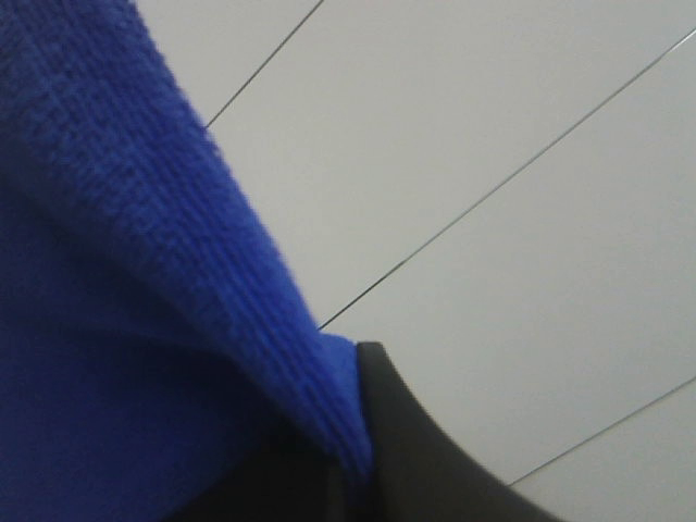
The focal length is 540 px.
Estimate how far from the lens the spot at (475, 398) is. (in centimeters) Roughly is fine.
Somewhere near 60 centimeters.

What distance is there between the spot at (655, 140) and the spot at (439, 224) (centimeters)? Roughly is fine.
~20 centimeters

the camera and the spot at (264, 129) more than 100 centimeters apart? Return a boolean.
false

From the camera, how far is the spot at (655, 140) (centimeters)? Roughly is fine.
Around 48 centimeters.

